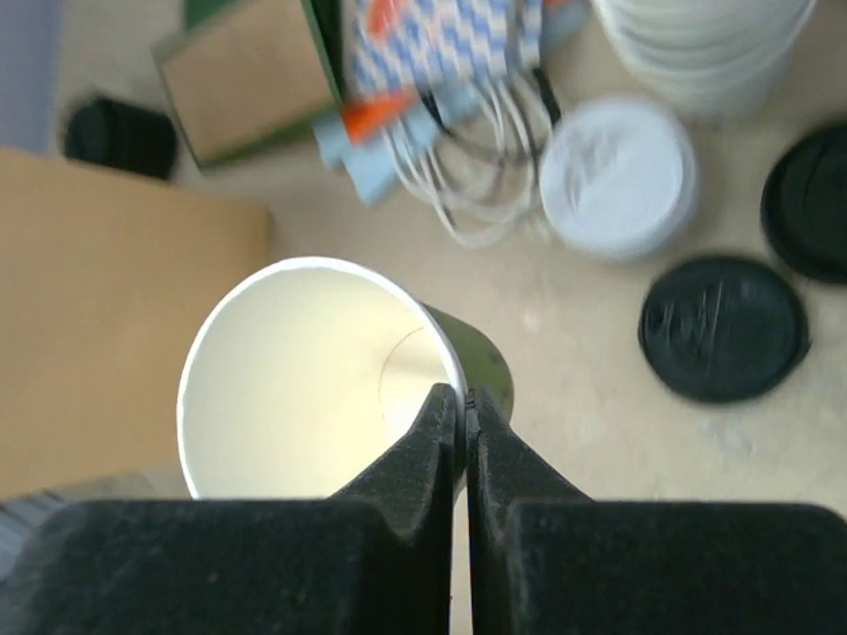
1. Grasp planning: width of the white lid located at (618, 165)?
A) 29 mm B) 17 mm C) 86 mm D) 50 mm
C)
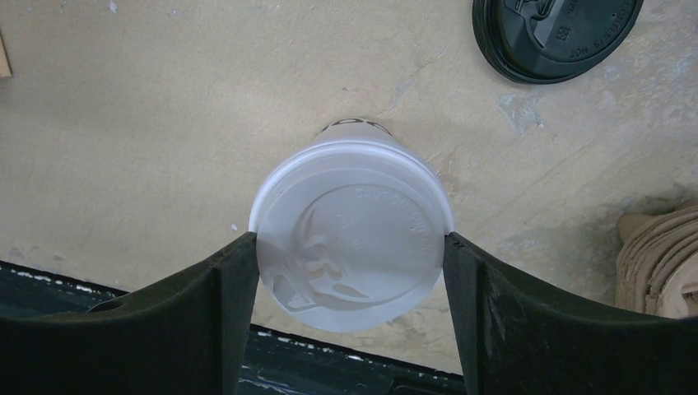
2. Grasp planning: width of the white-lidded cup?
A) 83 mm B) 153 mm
A)
